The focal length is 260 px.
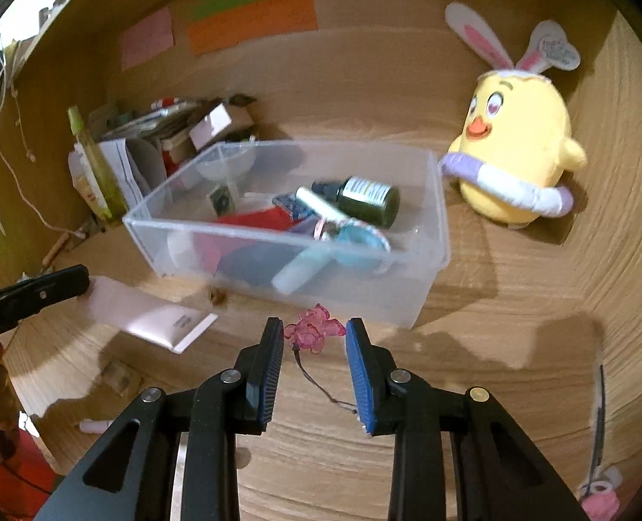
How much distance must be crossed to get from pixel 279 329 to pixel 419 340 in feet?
0.372

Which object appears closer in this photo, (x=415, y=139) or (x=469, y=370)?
(x=469, y=370)

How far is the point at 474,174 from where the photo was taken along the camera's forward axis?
20.2 cm

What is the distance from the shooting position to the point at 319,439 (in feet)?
0.430

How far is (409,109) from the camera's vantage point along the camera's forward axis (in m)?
0.308

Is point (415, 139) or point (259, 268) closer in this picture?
point (259, 268)

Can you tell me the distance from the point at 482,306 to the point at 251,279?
18.6 centimetres

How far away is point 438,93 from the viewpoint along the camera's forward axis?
0.915 ft

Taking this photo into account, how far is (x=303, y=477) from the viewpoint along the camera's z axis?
11.4 centimetres

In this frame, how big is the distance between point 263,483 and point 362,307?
134 millimetres

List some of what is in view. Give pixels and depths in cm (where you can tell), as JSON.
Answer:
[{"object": "yellow plush chick", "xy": [513, 148], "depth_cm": 17.8}, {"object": "small pink flower charm", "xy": [312, 334], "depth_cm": 12.8}, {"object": "clear plastic bin", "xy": [438, 217]}]

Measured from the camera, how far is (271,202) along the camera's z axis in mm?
316

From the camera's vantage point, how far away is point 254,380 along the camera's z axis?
0.241ft

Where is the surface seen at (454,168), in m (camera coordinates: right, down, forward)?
(0.132, -0.091, 0.227)

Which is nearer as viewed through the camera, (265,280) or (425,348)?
(425,348)

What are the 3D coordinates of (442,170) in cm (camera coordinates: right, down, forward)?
(13.3, -9.8, 25.5)

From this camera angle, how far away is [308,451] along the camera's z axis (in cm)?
12.6

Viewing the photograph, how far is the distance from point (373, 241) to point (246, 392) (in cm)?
17.0
